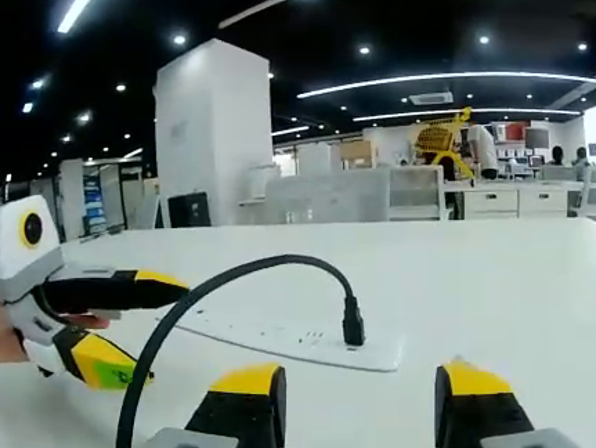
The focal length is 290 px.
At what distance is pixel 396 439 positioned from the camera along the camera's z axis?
0.413 feet

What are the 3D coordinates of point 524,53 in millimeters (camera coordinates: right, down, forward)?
(3246, -2678, 2844)

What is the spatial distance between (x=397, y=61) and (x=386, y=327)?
4.757m

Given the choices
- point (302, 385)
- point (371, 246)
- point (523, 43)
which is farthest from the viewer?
point (523, 43)

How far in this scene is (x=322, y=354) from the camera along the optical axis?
0.740 feet

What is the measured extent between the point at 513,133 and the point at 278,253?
20.933ft

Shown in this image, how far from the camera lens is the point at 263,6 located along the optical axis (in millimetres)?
2285

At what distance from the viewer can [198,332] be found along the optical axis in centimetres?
29.1

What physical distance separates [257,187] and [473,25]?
10.880 ft

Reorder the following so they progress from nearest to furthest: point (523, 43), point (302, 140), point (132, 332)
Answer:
point (132, 332), point (523, 43), point (302, 140)

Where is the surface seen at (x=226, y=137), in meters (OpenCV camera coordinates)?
(-0.766, -0.875, 2.869)

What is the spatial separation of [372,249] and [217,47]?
2994 millimetres

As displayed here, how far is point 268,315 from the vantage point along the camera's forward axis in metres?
0.315

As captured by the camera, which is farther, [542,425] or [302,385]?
[302,385]

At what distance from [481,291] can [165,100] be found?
11.700 feet

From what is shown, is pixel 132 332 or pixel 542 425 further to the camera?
pixel 132 332

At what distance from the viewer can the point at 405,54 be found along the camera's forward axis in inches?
144.25

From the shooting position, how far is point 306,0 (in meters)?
2.495

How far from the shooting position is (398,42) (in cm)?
332.1

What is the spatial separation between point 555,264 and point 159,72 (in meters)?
3.905

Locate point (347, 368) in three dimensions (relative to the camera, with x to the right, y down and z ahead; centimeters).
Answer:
(3.5, 11.3, 20.5)

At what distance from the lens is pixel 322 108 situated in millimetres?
5144

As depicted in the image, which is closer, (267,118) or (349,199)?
(349,199)
